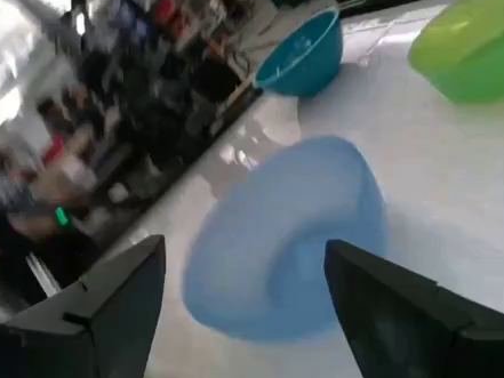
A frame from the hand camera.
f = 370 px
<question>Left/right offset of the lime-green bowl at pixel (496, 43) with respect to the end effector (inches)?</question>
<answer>Right by 7.9 inches</answer>
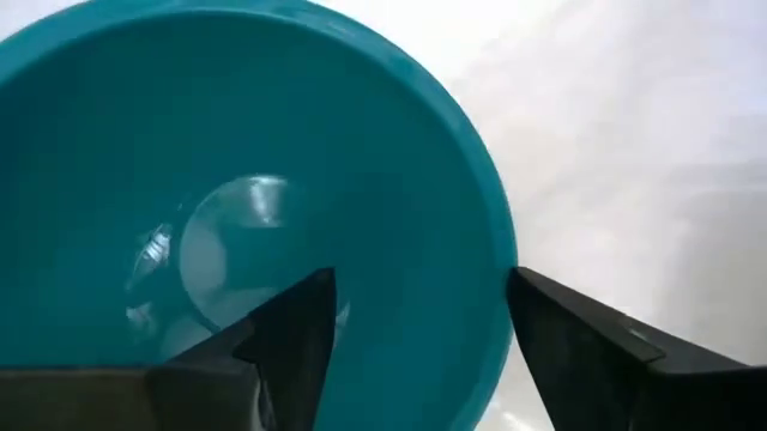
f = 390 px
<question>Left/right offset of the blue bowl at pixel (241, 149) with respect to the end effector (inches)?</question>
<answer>Left by 2.5 inches</answer>
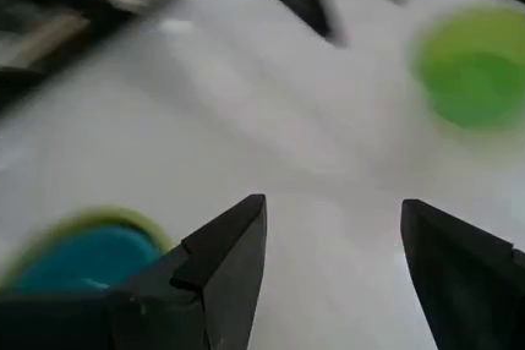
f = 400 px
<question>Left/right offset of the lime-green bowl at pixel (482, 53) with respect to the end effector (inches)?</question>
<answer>Right by 7.0 inches</answer>
